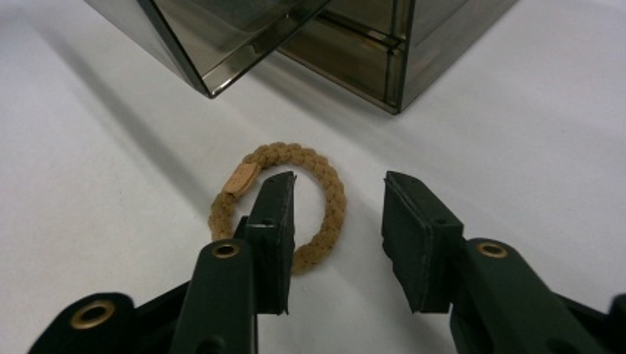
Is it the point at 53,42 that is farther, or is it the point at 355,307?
the point at 53,42

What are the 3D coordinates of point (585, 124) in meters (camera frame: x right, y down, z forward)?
(0.114, -0.022, 0.133)

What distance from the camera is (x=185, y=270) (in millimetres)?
122

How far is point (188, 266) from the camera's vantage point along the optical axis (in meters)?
0.12

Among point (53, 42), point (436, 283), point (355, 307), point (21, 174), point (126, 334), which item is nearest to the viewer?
point (126, 334)

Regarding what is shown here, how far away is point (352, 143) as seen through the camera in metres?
0.14

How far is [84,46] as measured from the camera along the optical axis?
0.728ft

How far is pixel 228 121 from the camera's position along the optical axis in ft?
0.53

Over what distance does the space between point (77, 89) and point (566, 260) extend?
10.20 inches

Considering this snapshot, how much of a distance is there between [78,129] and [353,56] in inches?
6.02

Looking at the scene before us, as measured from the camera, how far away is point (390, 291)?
0.11m

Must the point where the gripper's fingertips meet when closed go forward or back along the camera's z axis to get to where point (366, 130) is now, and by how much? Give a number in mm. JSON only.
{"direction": "forward", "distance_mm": 35}

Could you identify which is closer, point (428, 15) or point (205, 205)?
point (428, 15)

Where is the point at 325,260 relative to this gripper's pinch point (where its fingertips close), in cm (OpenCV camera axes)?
(-0.4, 2.4, 0.5)

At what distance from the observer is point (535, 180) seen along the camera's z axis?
0.12 meters

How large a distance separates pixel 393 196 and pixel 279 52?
134mm

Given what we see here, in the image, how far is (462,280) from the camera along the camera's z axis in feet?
0.21

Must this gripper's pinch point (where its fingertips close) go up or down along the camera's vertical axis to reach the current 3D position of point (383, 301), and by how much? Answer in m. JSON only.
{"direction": "down", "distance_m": 0.035}

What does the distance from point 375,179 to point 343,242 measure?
3.1 cm

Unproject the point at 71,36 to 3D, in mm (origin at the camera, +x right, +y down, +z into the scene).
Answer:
(-176, -103, 232)

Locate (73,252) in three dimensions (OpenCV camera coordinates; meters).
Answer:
(-0.100, 0.032, 0.134)

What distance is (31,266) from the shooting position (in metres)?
0.13

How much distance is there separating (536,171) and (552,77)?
57 mm

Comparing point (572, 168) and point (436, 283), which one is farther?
point (572, 168)

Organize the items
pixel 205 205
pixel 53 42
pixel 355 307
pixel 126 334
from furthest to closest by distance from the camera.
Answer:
pixel 53 42 → pixel 205 205 → pixel 355 307 → pixel 126 334

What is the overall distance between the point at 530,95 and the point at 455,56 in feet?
0.12

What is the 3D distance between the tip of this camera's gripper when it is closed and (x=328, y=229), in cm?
1.4
